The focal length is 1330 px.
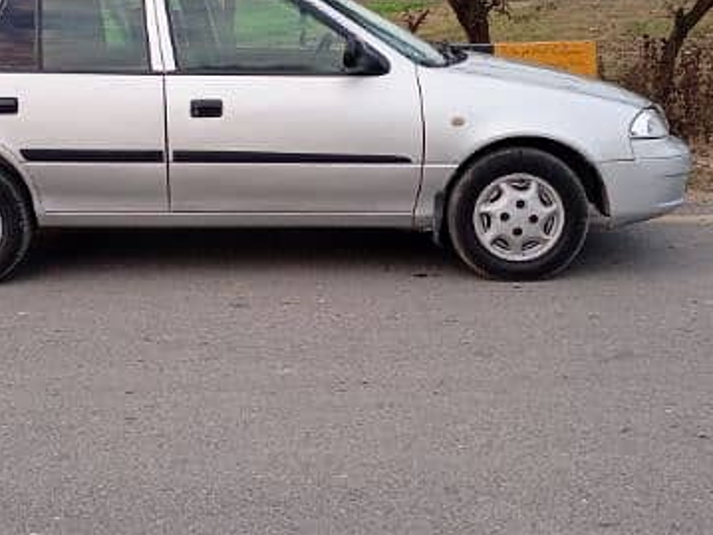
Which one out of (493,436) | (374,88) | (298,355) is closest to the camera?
(493,436)

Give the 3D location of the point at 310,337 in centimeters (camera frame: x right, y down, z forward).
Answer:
(-20, 30, 578)

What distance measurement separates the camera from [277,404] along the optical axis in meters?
4.97

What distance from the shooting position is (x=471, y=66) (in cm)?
685

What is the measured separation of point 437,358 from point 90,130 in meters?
2.27

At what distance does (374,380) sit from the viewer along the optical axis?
5225 mm

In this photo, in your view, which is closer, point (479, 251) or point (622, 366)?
point (622, 366)

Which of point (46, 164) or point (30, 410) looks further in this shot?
point (46, 164)

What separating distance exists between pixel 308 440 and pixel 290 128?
2.32m

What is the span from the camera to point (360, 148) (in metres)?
6.55

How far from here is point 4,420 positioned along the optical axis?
15.8ft

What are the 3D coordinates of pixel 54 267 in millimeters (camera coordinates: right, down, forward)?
(-1618, 4, 7067)

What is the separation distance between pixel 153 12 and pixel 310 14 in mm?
812

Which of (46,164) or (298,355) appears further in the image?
(46,164)

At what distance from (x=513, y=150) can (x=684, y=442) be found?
2.31 m

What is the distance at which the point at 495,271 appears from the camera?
6.62m

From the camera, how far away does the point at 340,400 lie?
5.01m

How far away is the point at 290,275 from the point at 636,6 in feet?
59.8

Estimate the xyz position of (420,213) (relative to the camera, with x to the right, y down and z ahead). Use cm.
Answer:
(31, -27, 669)

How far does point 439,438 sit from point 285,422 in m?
0.55

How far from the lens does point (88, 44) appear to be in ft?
22.0

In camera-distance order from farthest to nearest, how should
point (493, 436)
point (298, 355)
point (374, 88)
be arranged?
point (374, 88) > point (298, 355) > point (493, 436)

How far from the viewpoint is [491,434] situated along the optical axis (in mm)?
4673
